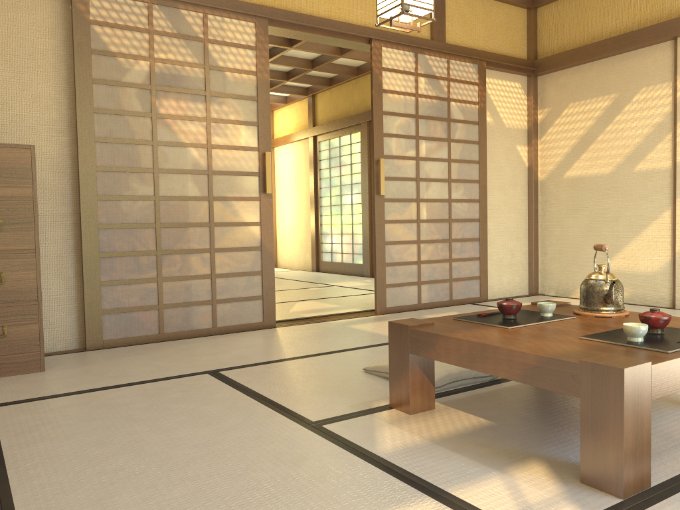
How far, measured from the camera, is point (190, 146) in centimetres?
400

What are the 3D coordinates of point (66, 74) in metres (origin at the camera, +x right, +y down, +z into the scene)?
(-1.70, -1.12, 3.66)

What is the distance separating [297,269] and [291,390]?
773 centimetres

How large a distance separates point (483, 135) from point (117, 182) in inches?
132

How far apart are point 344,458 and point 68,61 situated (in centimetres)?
310

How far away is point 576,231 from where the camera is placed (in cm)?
571

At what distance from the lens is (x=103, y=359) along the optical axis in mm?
3379

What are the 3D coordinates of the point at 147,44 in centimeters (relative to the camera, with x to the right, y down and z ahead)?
(-125, -137, 383)

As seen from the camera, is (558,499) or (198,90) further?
(198,90)

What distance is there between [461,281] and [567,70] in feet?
7.62

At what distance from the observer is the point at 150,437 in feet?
6.84

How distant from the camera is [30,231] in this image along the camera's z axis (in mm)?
3059

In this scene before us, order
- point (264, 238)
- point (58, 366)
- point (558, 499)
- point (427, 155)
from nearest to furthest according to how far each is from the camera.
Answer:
point (558, 499) < point (58, 366) < point (264, 238) < point (427, 155)

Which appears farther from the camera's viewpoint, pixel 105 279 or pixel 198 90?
pixel 198 90

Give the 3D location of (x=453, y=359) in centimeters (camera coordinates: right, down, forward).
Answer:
(40, 37, 206)

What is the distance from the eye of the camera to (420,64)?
5091 mm

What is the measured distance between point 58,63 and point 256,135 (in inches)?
52.7

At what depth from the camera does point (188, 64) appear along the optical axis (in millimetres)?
3975

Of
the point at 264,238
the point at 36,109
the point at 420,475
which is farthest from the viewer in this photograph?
the point at 264,238

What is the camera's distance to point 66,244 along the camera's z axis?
145 inches

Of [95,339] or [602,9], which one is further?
[602,9]

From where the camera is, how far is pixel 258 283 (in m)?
4.31

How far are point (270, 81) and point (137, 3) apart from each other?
5.48 meters
